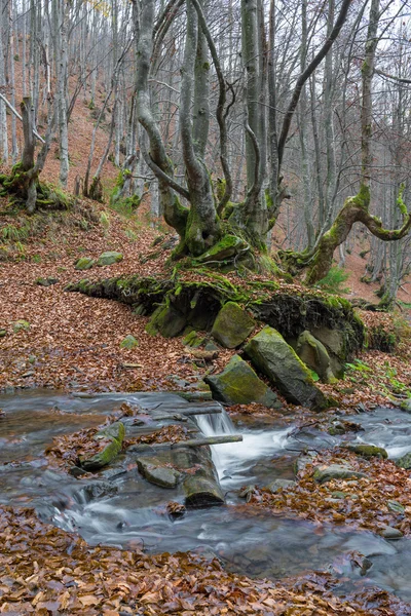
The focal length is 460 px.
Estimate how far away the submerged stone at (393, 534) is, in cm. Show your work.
Opposite edges: (381, 530), (402, 537)
Actual span ≈ 19.5 cm
Span in pixels = √((402 − 381)² + (537 − 530)²) = 22 px
Distance = focal length × actual span / span in pixels = 460 × 19.5 / 22 = 407.7 cm
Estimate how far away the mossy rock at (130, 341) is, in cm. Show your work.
Opposite edges: (120, 342), (138, 342)
Actual span ≈ 33.6 cm
Span in pixels = 138 − 120 = 18 px
Distance = focal length × actual span / span in pixels = 460 × 33.6 / 18 = 858.7 cm
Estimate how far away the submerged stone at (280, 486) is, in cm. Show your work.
Opposite edges: (265, 489), (295, 482)
Actual span ≈ 34.3 cm
Span in pixels = √((295 − 265)² + (489 − 482)²) = 31 px
Distance = focal length × actual span / span in pixels = 460 × 34.3 / 31 = 509.0 cm
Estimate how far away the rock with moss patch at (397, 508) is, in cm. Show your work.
Opposite edges: (387, 503), (404, 512)
Actual span ≈ 19.2 cm
Span in pixels = √((404 − 387)² + (512 − 503)²) = 19 px
Distance = focal length × actual span / span in pixels = 460 × 19.2 / 19 = 464.8 cm
